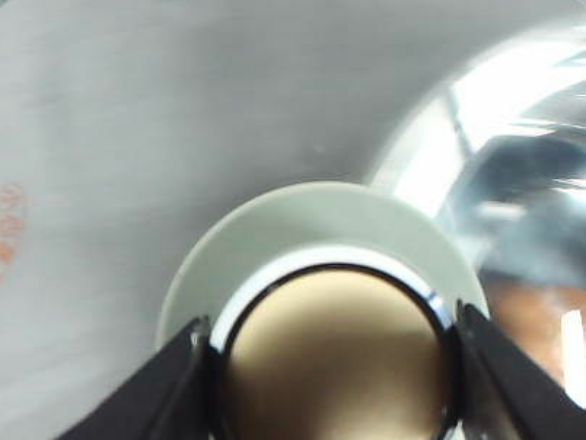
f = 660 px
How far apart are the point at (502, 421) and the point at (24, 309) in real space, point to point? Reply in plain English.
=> They're about 32.1 centimeters apart.
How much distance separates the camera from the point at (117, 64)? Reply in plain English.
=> It's 36.8 centimeters away.
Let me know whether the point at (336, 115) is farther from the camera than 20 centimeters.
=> Yes.
